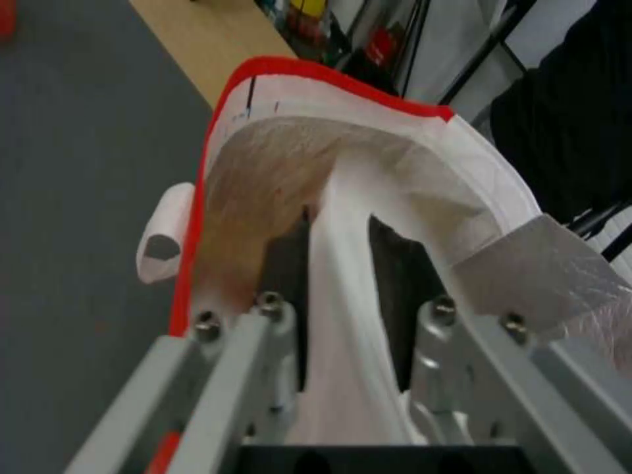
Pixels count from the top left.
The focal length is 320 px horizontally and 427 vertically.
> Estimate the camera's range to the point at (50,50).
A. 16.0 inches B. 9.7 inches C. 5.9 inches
A.
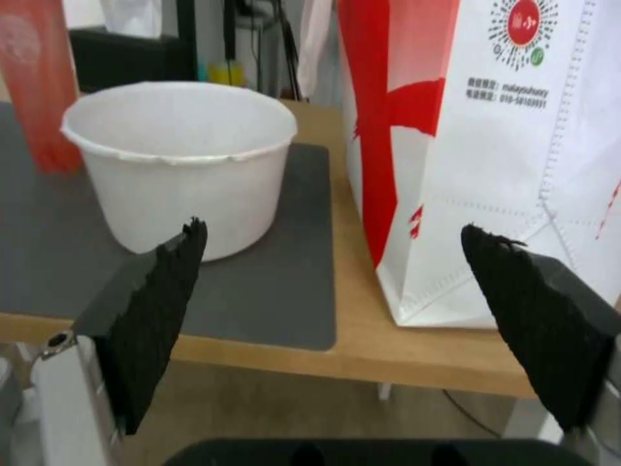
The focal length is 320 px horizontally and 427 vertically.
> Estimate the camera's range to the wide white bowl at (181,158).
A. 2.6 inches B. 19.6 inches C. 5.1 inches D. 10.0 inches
D.
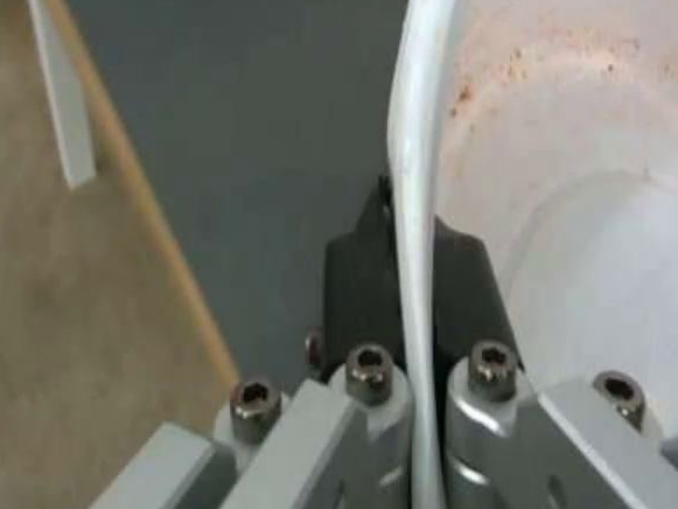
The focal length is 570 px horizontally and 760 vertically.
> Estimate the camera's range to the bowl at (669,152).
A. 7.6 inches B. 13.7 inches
A.
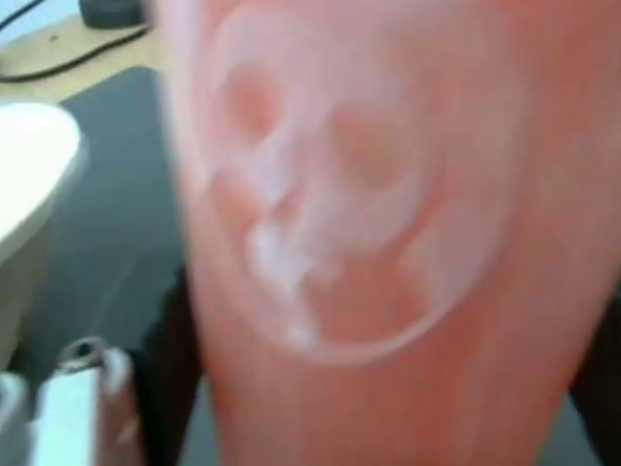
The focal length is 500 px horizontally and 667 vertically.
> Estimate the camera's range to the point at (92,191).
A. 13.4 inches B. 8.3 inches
A.
